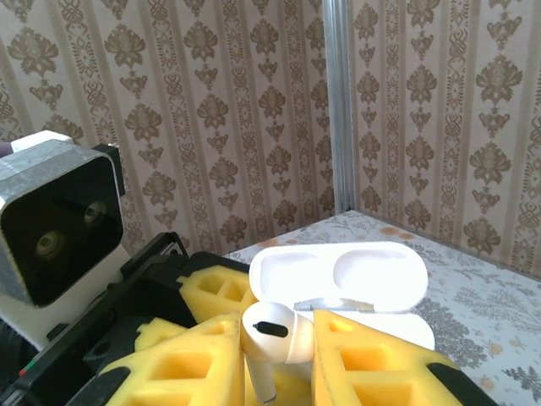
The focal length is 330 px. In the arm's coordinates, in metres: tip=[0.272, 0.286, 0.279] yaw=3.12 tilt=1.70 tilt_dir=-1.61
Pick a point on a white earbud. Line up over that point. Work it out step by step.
White earbud: pixel (276, 334)
Spot straight below the gripper: (277, 328)
Gap right in the picture ~ 0.000 m
Gap up in the picture ~ -0.011 m
Picture right, in the arm's axes = (cos(yaw), sin(yaw)) = (cos(3.12), sin(3.12)) = (-1.000, 0.022)
Picture up, in the arm's axes = (-sin(yaw), cos(yaw)) = (-0.022, -1.000)
Move = gap right * picture right + gap up * picture up = 0.000 * (-1.000, 0.022) + (-0.011) * (-0.022, -1.000) = (0.000, 0.011) m
Target = tip + move = (0.272, 0.286) + (0.000, 0.011) = (0.272, 0.297) m
Length of the move = sqrt(0.000**2 + 0.011**2) = 0.011 m
Lined up before moving (within 0.02 m)? 0.011 < 0.02, so yes
